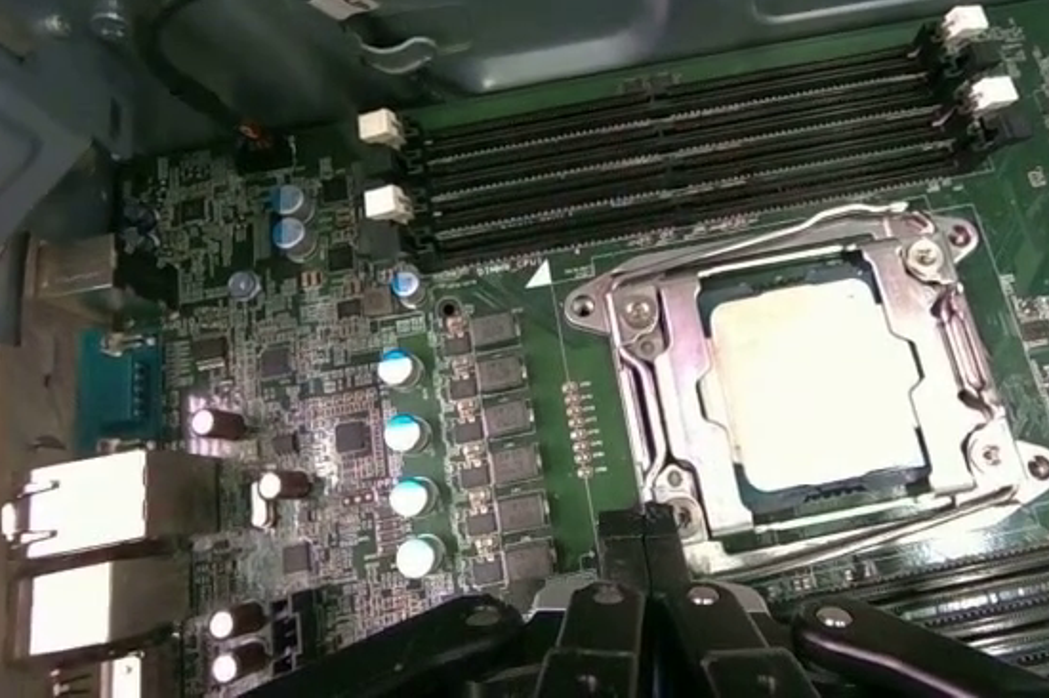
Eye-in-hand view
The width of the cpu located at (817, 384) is 5 cm.
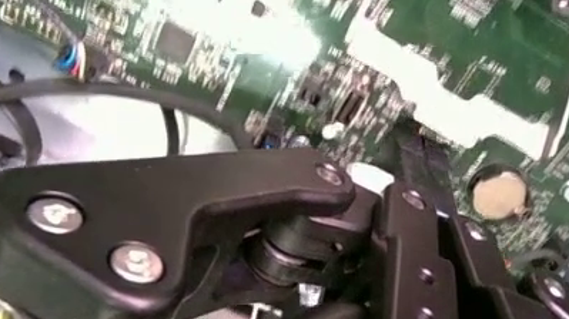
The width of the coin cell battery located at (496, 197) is 2 cm.
